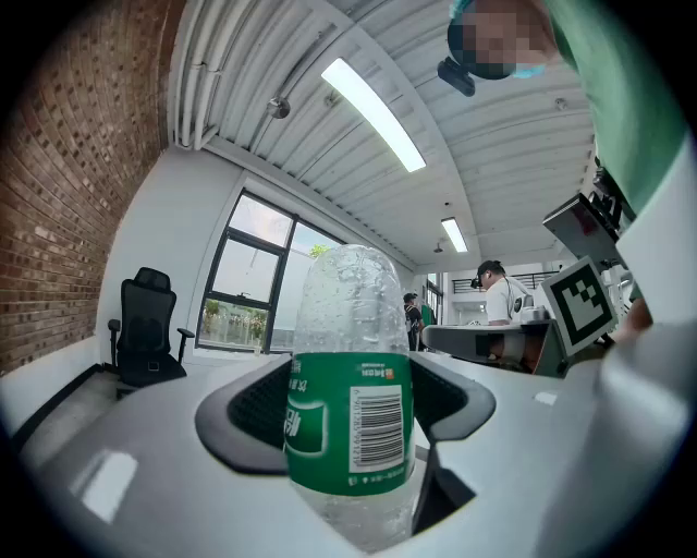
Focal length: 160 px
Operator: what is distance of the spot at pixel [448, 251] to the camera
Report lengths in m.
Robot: 3.63
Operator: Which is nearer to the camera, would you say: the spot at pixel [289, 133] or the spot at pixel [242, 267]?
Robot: spot at pixel [289, 133]
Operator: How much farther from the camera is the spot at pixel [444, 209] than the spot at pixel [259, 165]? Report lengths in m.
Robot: 0.55
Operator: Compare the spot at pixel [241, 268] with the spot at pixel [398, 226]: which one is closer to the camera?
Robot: spot at pixel [241, 268]
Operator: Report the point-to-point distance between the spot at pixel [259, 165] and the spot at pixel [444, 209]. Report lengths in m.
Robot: 2.80
